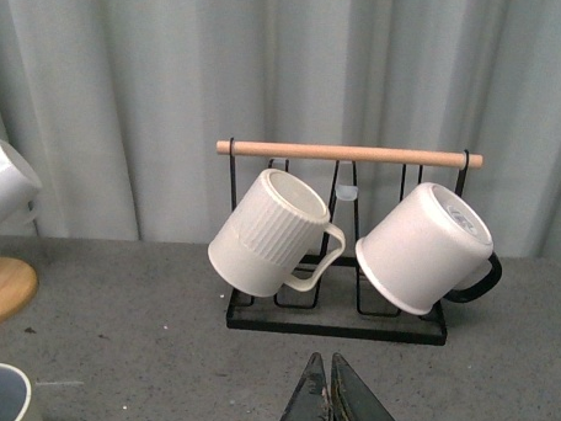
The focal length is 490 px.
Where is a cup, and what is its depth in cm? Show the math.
Location: (279, 219)
Edges: (244, 292), (315, 192)
Apparent size = sqrt((315 - 244)^2 + (292 - 192)^2) = 123 px
Actual size ≈ 11.6 cm
Distance = focal length * actual size / apparent size = 490 * 11.6 / 123 = 46.2 cm
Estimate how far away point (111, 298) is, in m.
0.552
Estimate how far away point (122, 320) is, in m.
0.522
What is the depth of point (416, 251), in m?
0.413
